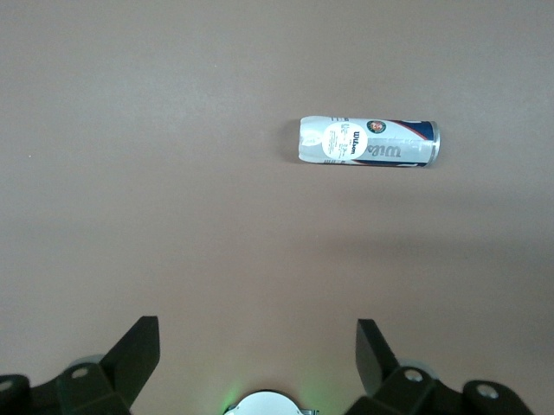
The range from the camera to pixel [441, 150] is 59 centimetres.
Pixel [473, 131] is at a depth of 58 centimetres.
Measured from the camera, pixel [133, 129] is 60 centimetres away.
